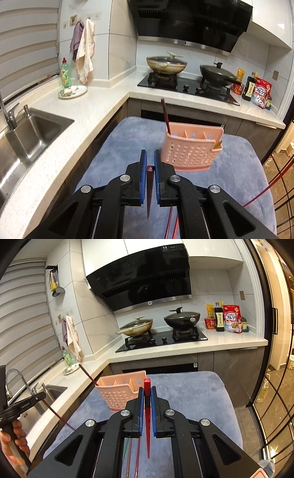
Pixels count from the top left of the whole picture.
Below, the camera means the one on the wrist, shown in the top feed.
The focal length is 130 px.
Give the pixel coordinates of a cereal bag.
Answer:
(261, 93)

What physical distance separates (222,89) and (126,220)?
3.592 feet

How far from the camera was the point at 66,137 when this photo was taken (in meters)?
0.388

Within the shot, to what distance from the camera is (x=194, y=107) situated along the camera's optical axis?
73.6cm

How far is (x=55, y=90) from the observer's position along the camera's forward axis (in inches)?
30.20

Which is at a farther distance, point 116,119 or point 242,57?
point 242,57

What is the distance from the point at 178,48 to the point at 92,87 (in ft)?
2.810

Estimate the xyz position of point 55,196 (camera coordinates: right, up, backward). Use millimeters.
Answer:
(-262, -218, -247)

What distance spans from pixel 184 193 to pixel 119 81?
3.073 ft

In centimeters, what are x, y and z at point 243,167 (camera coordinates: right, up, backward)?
(39.4, -19.7, -39.1)

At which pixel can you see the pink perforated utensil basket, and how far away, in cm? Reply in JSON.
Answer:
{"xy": [188, 151], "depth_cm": 33.7}

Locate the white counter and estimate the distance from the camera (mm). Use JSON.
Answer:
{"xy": [83, 118], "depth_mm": 499}

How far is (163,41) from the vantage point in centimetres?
102.9

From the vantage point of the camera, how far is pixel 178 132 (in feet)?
1.230

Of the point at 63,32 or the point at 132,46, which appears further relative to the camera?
the point at 132,46

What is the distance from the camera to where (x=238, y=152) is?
46.1cm

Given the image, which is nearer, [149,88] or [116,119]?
[116,119]

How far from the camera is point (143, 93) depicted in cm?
75.9

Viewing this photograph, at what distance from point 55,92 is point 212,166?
1.026 metres

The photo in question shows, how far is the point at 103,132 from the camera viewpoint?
1.744 ft

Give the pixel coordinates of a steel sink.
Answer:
(14,143)

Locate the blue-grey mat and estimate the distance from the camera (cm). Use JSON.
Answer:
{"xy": [120, 151], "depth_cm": 44.2}

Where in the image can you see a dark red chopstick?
(149,191)
